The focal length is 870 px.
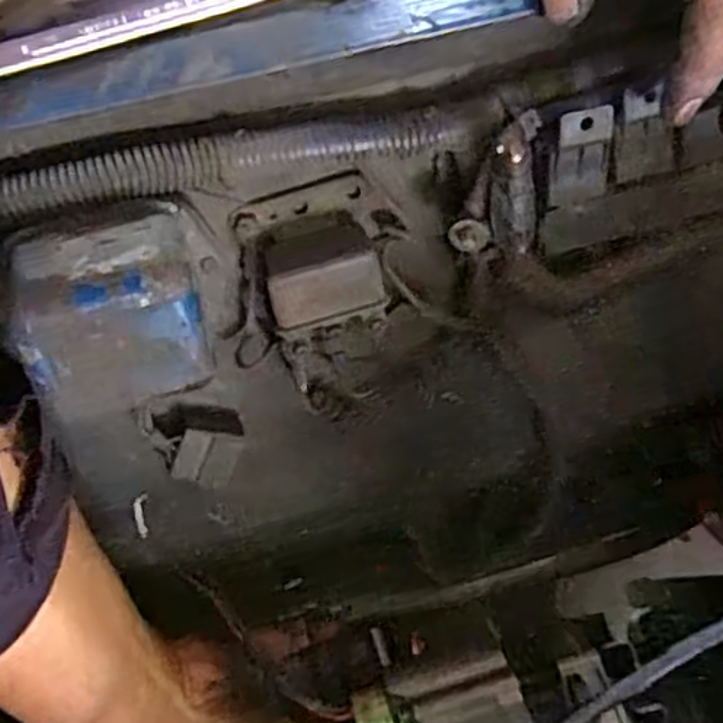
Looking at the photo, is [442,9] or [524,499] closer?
[442,9]

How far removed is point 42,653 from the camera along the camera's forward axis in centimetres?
34.9

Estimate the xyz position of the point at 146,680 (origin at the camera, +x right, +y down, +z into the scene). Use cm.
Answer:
(-9.7, 14.2, 40.0)

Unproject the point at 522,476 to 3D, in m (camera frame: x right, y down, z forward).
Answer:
(0.091, 0.064, 0.499)

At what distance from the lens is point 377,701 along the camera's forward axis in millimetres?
471

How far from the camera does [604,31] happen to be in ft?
1.071

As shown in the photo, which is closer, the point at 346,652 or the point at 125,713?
the point at 125,713

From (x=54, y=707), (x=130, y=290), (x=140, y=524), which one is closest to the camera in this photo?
(x=130, y=290)

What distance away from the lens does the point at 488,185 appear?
352 millimetres

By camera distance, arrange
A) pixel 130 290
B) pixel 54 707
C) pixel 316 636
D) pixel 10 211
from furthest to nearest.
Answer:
1. pixel 316 636
2. pixel 54 707
3. pixel 10 211
4. pixel 130 290

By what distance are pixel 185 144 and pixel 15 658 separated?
0.208 metres

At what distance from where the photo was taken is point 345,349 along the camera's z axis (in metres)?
0.378

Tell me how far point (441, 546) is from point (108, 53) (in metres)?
0.330

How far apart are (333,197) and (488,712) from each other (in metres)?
0.265

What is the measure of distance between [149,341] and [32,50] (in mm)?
118

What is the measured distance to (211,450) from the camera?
403 mm

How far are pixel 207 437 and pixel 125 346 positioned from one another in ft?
0.356

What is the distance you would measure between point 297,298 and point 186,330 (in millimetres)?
70

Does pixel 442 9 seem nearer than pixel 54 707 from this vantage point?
Yes

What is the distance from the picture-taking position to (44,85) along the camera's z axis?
30.9 centimetres

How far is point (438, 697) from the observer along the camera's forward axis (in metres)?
0.454

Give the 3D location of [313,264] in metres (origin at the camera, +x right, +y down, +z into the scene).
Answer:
(-0.020, -0.041, 0.356)

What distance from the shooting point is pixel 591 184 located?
35.4 cm
